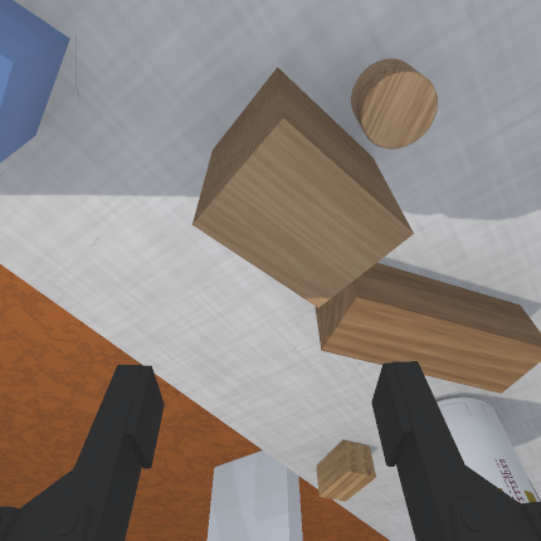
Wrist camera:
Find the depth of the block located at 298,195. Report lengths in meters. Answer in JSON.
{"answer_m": 0.125}
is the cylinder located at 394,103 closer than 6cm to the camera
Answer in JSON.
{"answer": false}
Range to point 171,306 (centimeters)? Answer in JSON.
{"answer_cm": 24.5}
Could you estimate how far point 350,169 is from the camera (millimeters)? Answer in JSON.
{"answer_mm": 130}
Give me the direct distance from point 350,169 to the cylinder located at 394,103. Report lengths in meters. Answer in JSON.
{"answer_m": 0.040}
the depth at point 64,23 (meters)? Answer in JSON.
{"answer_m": 0.151}
